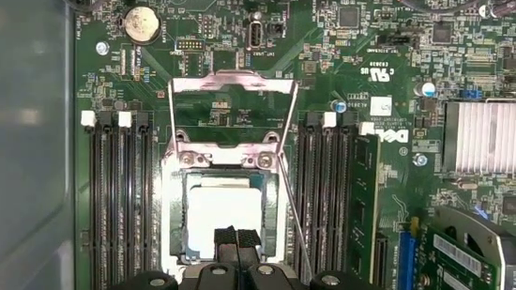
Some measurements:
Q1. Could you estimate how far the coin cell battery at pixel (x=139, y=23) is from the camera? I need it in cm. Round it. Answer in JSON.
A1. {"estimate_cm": 21}

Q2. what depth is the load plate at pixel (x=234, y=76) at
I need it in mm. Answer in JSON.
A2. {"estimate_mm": 221}

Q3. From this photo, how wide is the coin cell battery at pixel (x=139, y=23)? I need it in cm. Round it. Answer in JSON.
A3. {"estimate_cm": 2}

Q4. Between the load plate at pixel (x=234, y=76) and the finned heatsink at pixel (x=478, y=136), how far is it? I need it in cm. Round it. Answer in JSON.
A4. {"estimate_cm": 15}

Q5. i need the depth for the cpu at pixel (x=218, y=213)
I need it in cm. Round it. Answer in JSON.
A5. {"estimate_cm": 22}

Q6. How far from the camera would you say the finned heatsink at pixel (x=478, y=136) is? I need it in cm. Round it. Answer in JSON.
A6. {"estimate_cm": 22}

